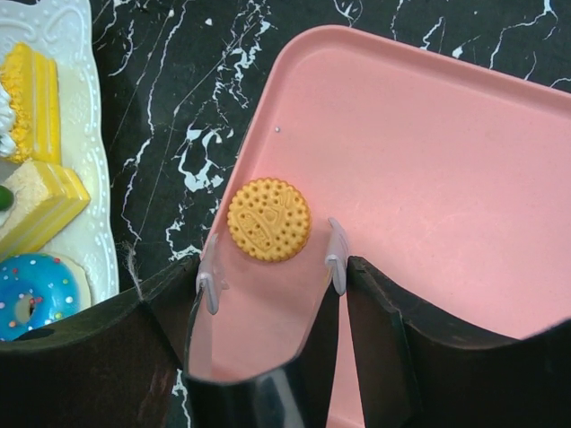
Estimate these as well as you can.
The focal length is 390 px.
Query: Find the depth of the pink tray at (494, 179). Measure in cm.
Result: 21.7
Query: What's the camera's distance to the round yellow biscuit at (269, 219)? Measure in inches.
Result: 8.8
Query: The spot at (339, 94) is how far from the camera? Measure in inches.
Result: 9.1
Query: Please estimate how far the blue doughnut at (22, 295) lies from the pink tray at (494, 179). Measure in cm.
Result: 27.5
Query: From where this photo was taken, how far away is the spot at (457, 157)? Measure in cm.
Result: 22.0
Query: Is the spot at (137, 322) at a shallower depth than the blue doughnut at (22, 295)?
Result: yes
